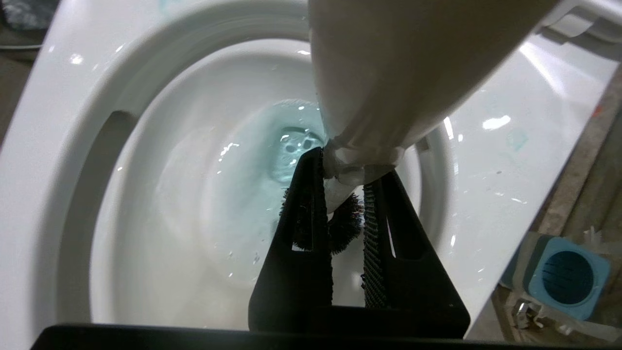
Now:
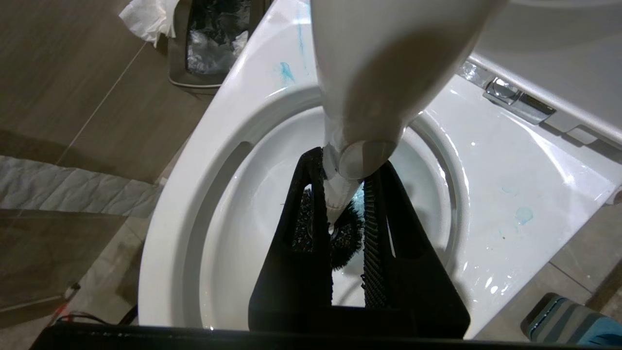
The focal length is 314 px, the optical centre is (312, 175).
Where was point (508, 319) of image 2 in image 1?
hidden
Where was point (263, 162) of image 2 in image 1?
[157, 142]
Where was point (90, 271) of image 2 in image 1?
out of view
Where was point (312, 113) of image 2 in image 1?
[214, 60]
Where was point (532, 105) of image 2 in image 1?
out of view
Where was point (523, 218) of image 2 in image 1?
[517, 144]
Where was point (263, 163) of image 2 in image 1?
[157, 144]
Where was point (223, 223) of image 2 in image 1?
[113, 242]
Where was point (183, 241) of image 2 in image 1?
[43, 287]
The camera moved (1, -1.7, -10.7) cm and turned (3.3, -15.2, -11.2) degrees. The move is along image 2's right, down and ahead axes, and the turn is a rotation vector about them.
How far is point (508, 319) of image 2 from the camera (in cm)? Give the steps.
Same point in image 1: hidden, so can't triangulate
Depth ≈ 63.7 cm
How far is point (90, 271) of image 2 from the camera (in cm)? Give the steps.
Same point in image 1: out of view, so can't triangulate
Depth ≈ 98.0 cm
